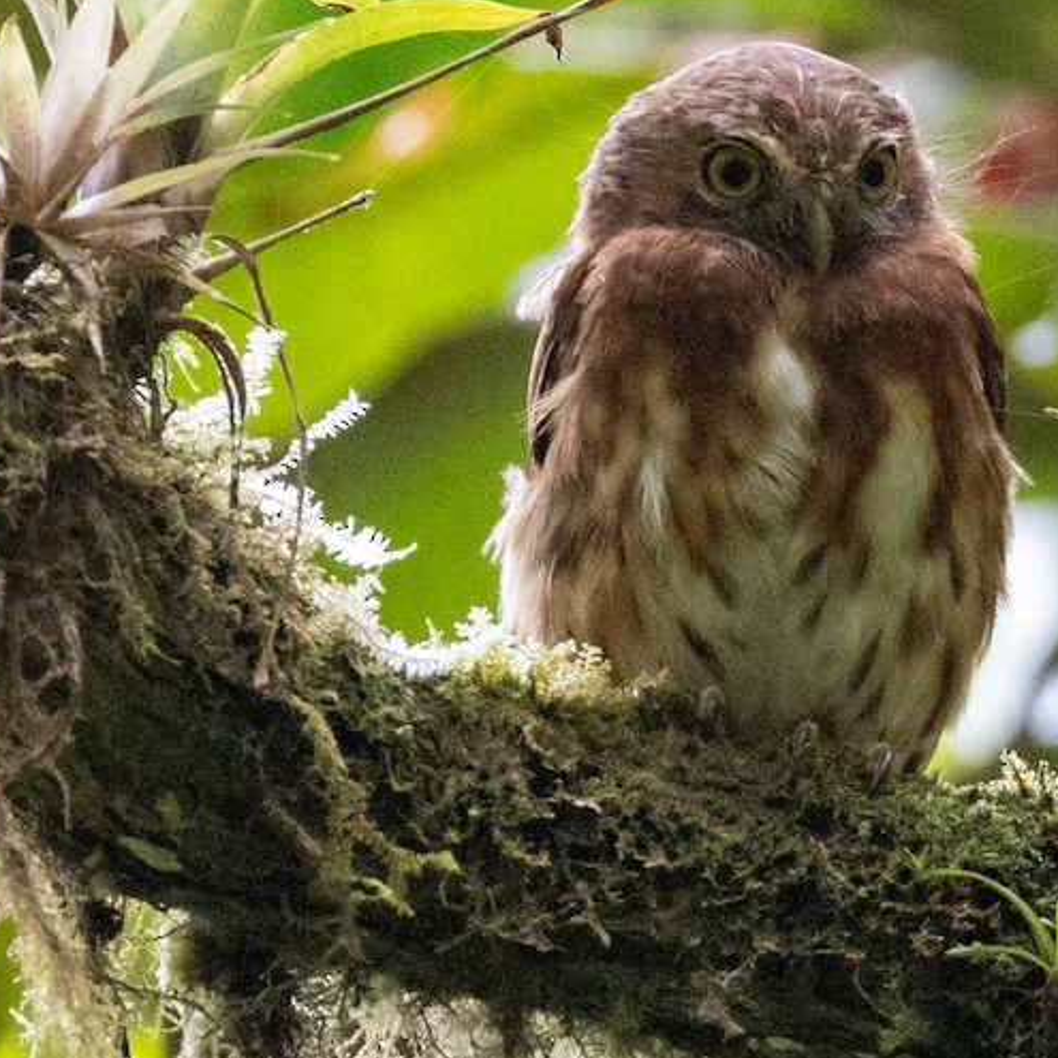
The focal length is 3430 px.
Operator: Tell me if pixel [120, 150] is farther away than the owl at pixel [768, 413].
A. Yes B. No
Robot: B.
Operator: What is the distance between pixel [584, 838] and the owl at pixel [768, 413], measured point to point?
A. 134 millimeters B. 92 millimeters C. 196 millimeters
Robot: A.
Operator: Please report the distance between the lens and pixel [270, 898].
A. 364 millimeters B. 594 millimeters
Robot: B.
